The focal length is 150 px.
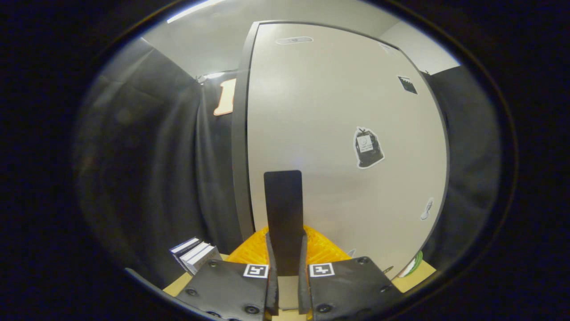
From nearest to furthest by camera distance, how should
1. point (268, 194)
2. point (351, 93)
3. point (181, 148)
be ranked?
point (268, 194), point (351, 93), point (181, 148)

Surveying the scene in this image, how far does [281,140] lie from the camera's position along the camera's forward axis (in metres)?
0.139

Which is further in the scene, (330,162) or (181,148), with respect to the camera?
(181,148)

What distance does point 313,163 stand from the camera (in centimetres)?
14.0

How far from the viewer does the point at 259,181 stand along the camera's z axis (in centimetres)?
14.0

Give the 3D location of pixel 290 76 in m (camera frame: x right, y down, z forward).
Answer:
(0.001, -0.117, 0.137)

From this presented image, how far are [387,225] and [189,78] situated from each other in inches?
43.01

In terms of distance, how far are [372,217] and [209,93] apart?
1.009m

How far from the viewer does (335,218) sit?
5.60 inches

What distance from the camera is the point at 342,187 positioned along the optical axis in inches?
5.54

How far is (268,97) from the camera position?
13.8 centimetres

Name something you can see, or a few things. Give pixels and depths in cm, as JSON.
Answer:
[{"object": "shoe cabinet door", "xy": [338, 147], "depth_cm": 13.9}, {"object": "black upright strip", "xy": [283, 213], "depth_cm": 10.8}]

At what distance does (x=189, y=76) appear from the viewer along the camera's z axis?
0.559 m

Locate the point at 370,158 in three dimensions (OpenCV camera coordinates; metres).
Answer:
(0.086, -0.010, 0.138)

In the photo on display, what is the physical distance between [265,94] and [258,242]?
6.41 inches

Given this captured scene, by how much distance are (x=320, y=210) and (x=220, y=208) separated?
68.1 cm

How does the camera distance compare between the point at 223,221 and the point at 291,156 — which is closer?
the point at 291,156

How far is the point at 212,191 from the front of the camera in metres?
0.673
